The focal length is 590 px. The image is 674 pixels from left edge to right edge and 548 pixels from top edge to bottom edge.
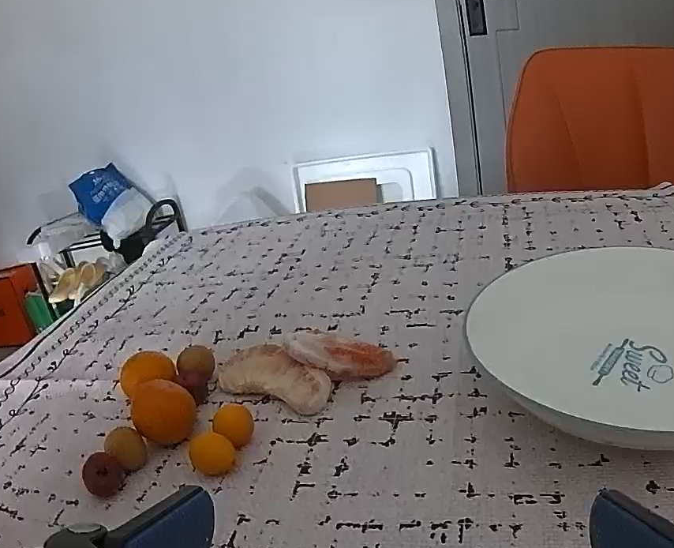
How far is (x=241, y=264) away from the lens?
59.8 cm

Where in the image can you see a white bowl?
[500,351]

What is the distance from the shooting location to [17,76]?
2032mm

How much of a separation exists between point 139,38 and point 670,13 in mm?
1736

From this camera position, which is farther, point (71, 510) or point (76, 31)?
point (76, 31)

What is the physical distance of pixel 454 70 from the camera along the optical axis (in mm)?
1712

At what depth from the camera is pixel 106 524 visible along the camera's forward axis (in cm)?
28.3

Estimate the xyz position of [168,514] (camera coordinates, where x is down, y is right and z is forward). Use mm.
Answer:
(45, -34, 105)

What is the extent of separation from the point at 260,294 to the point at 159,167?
1.735 metres

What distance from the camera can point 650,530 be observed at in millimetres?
87

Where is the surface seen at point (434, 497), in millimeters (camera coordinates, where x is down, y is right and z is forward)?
(103, 44, 256)

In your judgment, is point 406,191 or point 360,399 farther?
point 406,191

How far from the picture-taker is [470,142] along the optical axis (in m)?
1.795

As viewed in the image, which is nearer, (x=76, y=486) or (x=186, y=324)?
(x=76, y=486)

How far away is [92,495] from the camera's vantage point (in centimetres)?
30.6

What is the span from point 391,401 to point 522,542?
0.130 m

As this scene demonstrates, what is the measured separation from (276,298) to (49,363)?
0.700 feet

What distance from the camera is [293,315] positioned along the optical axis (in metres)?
0.454
